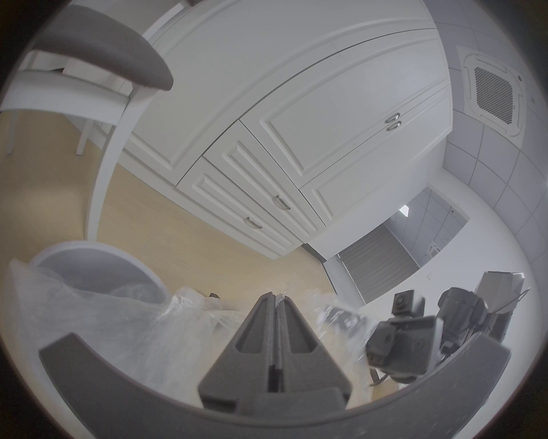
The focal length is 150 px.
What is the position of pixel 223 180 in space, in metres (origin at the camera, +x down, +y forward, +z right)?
(-0.163, 0.570, -0.204)

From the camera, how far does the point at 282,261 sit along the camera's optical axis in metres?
1.197

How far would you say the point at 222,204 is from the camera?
2.124 feet

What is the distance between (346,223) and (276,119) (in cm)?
181.2

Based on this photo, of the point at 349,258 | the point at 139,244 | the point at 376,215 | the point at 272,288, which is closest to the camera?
the point at 139,244

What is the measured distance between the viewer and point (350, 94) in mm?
424

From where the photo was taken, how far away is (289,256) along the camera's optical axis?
140.7 cm

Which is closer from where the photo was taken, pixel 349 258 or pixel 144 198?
pixel 144 198

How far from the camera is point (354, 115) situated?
0.485 metres

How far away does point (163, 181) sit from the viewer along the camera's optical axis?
507 millimetres

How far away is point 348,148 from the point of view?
0.588 m

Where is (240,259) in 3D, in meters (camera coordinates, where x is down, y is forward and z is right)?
(0.205, 0.763, -0.176)

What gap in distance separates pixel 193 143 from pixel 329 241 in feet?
6.895

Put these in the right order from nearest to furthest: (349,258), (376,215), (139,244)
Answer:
(139,244) < (376,215) < (349,258)

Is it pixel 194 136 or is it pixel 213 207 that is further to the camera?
pixel 213 207

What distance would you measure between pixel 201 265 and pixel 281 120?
2.023ft

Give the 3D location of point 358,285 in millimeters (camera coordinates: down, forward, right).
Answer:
(2647, 5207, 3455)

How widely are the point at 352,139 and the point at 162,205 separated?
86.3 cm

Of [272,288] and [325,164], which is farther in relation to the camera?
[272,288]

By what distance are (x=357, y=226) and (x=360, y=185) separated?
154.1 cm

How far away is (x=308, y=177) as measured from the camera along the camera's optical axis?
2.145ft

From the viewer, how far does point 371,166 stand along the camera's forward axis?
2.226 ft

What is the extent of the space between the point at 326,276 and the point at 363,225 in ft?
3.253
